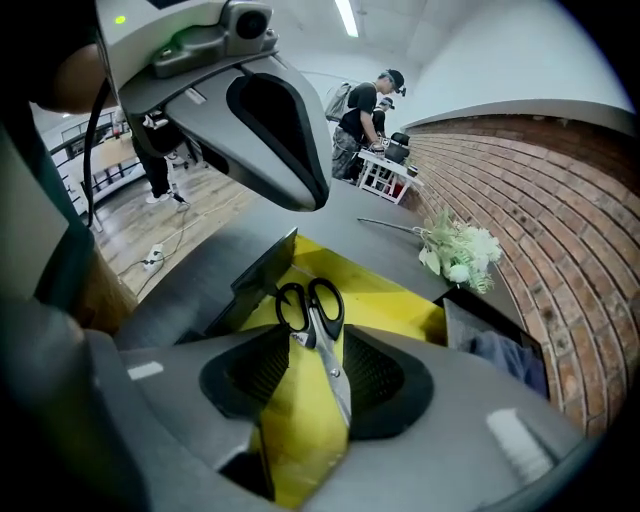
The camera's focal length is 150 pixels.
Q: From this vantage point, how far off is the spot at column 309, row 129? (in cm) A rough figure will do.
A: 8 cm
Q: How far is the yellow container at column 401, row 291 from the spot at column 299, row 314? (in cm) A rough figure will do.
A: 10 cm
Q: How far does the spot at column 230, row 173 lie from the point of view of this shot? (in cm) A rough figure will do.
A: 8 cm
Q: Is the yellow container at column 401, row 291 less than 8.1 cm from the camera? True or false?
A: false
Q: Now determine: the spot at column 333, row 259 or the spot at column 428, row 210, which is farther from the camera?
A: the spot at column 428, row 210
